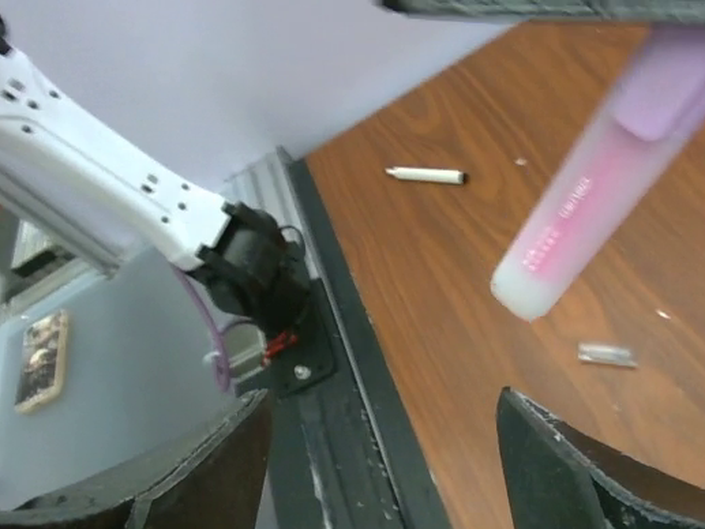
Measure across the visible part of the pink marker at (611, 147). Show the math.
Real size ≈ 2.3 cm
Edge pixels: (587, 127), (653, 181)
Size in the image = √((653 − 587)² + (181 − 127)²) = 85 px
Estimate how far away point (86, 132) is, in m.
0.403
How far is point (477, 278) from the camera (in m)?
0.521
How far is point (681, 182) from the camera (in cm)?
48.0
